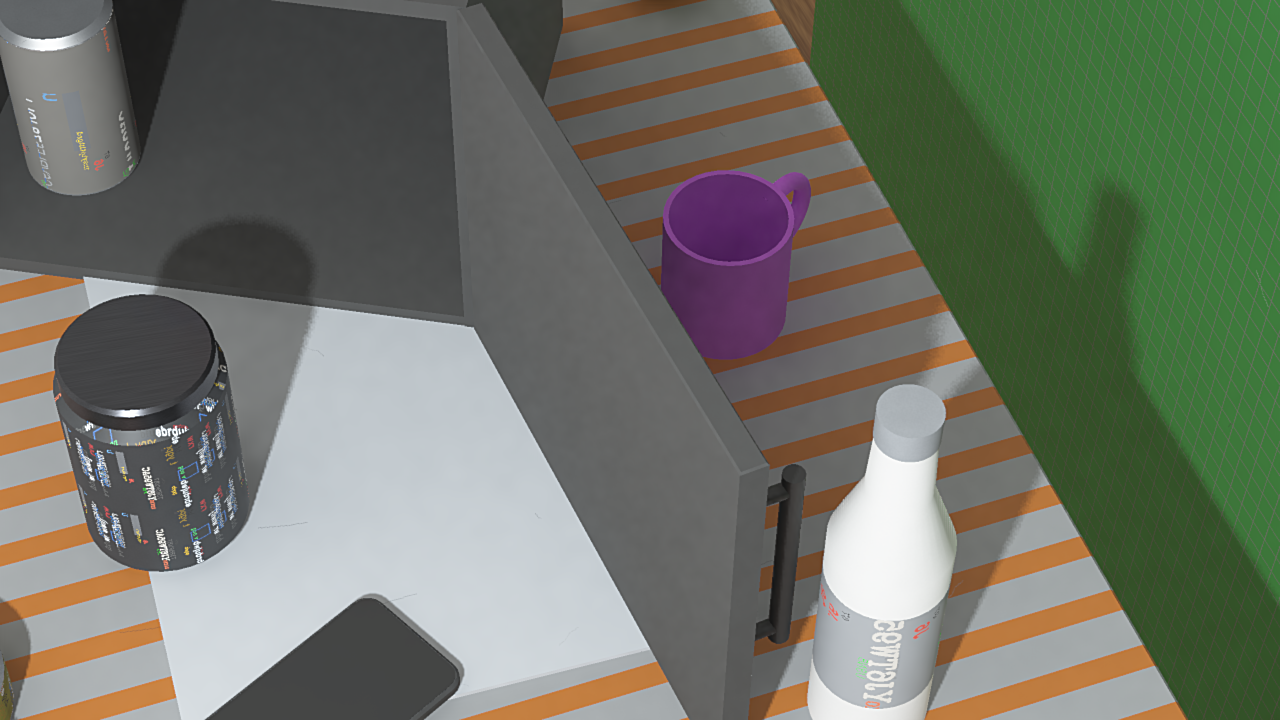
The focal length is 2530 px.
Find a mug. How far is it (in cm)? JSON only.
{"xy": [731, 232], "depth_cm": 143.2}
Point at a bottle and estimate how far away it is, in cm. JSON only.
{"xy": [886, 572], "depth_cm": 114.0}
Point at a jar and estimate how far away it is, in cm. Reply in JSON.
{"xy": [151, 432], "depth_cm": 122.4}
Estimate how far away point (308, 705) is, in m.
1.250
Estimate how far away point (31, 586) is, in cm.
130.7
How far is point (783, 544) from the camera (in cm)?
116.0
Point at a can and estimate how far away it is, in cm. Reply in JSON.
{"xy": [69, 93], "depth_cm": 140.6}
